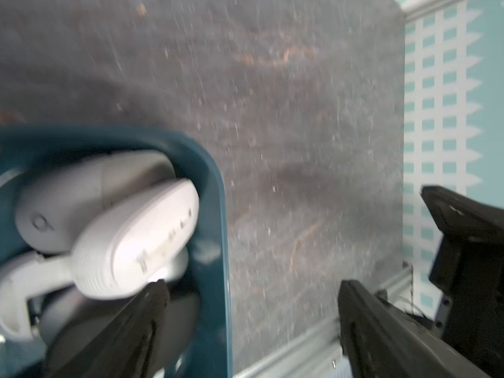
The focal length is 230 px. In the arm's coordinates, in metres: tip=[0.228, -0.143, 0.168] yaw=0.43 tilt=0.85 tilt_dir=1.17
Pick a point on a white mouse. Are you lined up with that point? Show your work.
White mouse: at (59, 204)
Spot straight below the gripper: (165, 247)
Gap right in the picture ≈ -0.061 m
Gap up in the picture ≈ 0.031 m
Picture right, in the arm's axes = (cos(yaw), sin(yaw)) = (cos(0.43), sin(0.43)) = (0.909, 0.417)
Picture up, in the arm's axes = (-sin(yaw), cos(yaw)) = (-0.417, 0.909)
Move = gap right * picture right + gap up * picture up = -0.061 * (0.909, 0.417) + 0.031 * (-0.417, 0.909) = (-0.068, 0.003) m
Target = tip + move = (0.228, -0.143) + (-0.068, 0.003) = (0.160, -0.140) m
Length of the move = sqrt((-0.068)^2 + 0.003^2) = 0.068 m
Lined up (within 0.02 m)? 0.068 >= 0.02, so no
